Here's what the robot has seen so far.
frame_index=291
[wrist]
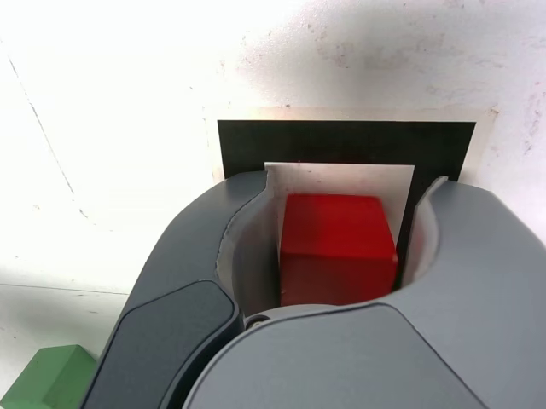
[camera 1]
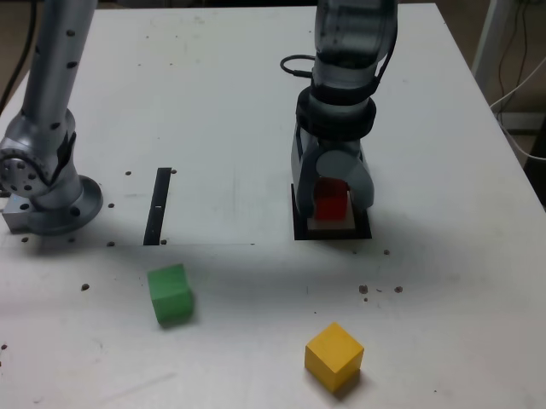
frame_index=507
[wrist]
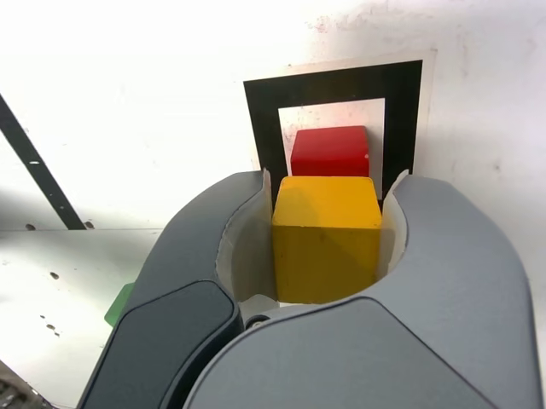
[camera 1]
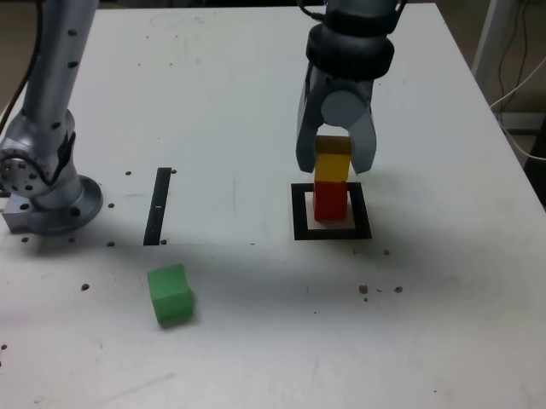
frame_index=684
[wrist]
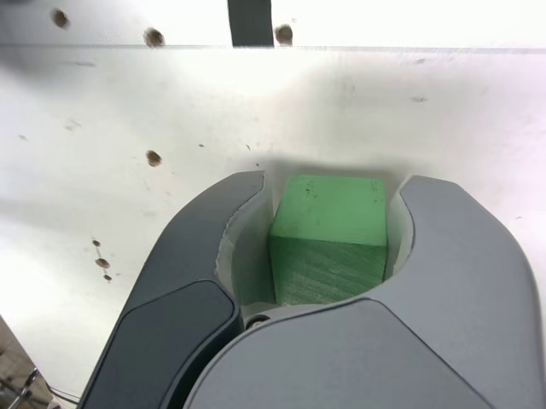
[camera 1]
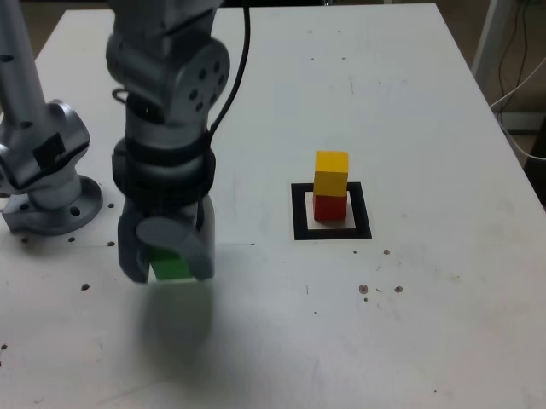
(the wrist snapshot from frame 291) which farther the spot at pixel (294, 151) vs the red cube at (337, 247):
the spot at pixel (294, 151)
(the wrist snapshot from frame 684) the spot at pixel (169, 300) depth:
72 millimetres
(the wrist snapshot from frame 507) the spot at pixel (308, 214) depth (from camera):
122 millimetres
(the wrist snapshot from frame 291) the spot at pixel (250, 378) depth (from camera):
52 millimetres
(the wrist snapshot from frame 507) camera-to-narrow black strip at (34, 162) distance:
257 millimetres
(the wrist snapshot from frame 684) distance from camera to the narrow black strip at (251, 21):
149 millimetres
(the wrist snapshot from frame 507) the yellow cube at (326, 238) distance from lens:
116 millimetres
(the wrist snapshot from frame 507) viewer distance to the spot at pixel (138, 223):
278 millimetres
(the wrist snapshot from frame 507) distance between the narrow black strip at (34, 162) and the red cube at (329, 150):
230 millimetres
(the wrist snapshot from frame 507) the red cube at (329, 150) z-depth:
176 millimetres
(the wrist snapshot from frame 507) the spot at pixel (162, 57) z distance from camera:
194 millimetres
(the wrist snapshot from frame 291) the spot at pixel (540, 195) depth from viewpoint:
135 millimetres
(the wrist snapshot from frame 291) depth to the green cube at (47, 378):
226 millimetres
